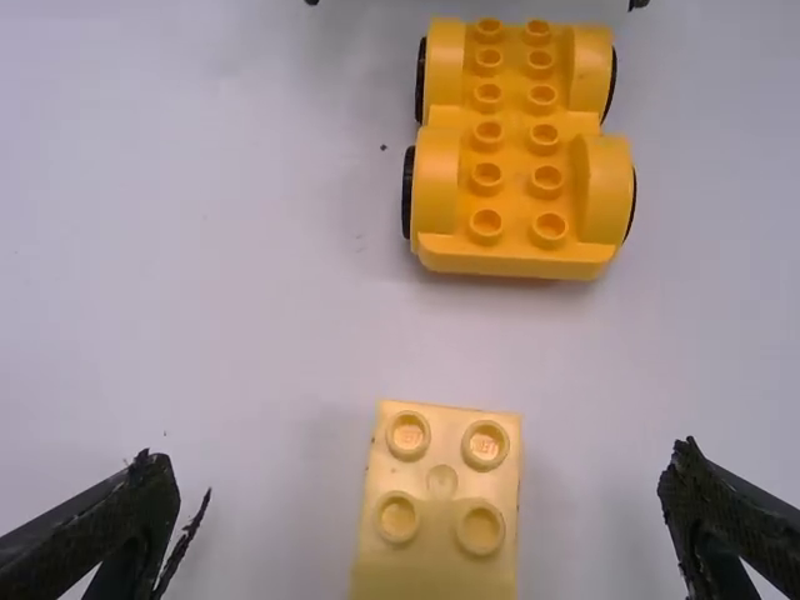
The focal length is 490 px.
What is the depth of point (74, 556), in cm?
6.5
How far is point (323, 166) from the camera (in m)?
0.17
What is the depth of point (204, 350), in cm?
13.6
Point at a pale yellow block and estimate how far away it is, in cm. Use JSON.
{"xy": [438, 501], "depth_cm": 9.9}
